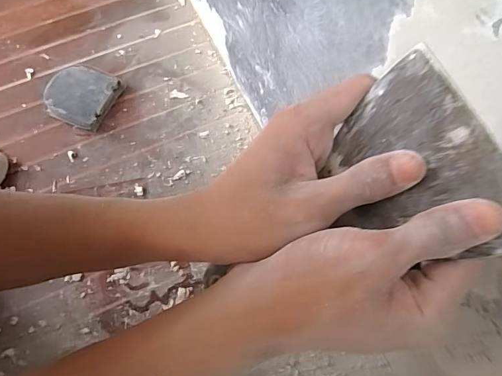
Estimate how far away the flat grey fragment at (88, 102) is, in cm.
51.0
